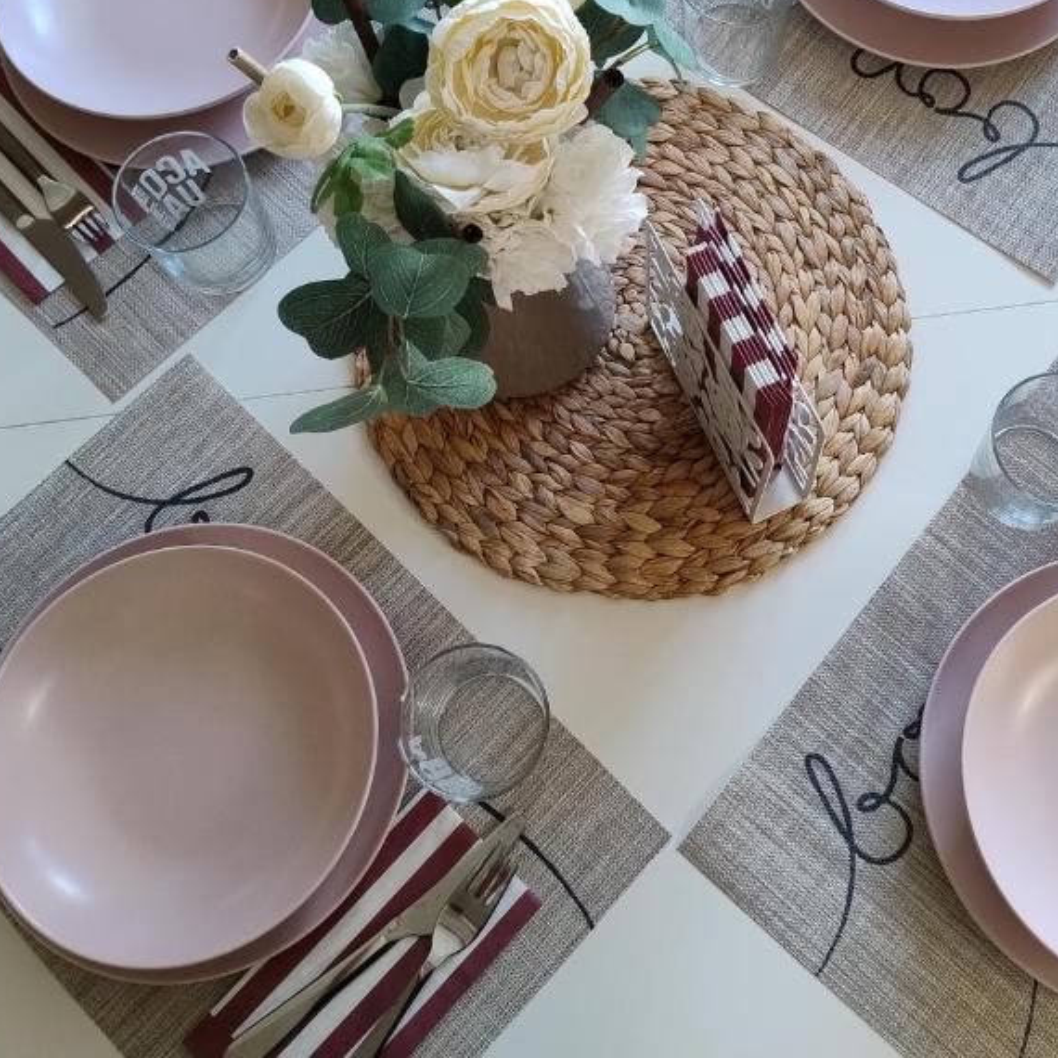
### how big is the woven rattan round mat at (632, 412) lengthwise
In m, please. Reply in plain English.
Looks like 0.35 meters.

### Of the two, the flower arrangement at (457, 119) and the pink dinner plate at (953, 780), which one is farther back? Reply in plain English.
The pink dinner plate is more distant.

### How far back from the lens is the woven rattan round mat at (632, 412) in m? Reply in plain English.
Roughly 1.41 meters.

